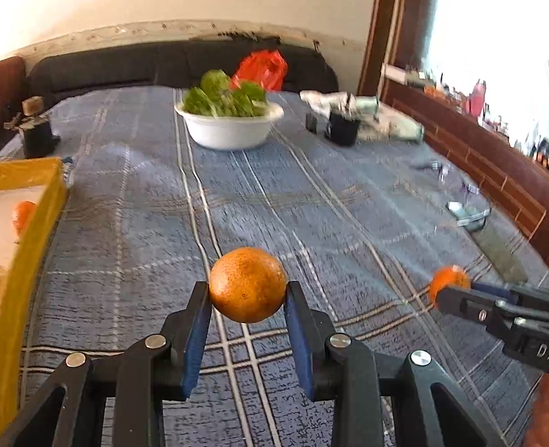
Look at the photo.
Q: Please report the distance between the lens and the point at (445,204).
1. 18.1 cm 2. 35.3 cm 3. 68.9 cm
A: 2
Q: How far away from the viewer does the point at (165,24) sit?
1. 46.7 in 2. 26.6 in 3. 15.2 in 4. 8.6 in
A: 1
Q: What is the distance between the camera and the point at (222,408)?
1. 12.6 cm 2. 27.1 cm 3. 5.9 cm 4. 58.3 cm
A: 1
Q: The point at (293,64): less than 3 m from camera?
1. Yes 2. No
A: 1
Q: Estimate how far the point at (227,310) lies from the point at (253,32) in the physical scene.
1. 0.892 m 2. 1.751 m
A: 2
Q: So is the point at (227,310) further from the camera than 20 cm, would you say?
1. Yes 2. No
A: 2
